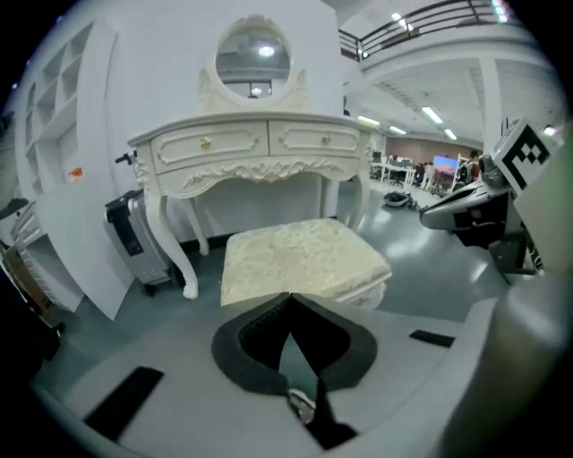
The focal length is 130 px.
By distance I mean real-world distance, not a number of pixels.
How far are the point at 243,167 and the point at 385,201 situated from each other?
203.1 cm

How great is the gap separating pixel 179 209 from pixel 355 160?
41.70 inches

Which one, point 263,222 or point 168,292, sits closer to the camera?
point 168,292

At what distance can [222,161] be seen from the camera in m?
0.383

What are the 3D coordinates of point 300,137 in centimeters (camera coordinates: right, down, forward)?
(4.3, -31.5, 41.8)

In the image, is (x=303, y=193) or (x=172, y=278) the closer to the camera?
(x=172, y=278)

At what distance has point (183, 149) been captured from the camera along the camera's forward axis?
0.310 metres

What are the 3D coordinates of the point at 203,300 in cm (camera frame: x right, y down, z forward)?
(-44.2, 38.2, 58.7)

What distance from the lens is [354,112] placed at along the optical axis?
121.53 inches

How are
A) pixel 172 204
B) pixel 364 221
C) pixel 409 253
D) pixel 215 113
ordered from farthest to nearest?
pixel 364 221
pixel 409 253
pixel 172 204
pixel 215 113

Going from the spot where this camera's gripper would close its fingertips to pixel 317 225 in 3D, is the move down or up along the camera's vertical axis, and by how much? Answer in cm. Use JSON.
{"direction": "up", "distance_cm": 5.7}

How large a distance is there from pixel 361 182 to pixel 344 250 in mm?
460

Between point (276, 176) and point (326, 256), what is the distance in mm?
336

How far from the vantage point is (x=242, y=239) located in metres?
0.327

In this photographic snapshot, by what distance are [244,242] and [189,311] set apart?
23.03 inches

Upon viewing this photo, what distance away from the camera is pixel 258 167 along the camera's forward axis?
16.89 inches

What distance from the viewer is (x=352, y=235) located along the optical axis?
12.56 inches

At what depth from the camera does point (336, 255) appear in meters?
0.263

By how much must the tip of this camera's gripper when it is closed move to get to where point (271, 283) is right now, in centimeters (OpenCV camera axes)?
(-3.4, 3.5, 9.3)

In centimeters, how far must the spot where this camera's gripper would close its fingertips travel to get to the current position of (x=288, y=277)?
10.7

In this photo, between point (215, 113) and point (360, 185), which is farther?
point (360, 185)

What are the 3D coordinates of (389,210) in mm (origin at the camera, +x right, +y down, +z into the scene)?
(1333, -218, 1513)

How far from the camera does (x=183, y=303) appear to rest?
54.7cm

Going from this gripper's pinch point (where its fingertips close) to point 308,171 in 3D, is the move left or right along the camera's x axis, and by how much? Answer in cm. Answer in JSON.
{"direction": "right", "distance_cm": 6.9}

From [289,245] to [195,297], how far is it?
0.649m

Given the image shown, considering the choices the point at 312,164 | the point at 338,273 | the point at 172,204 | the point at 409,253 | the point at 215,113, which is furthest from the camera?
the point at 409,253

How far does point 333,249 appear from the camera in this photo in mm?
280
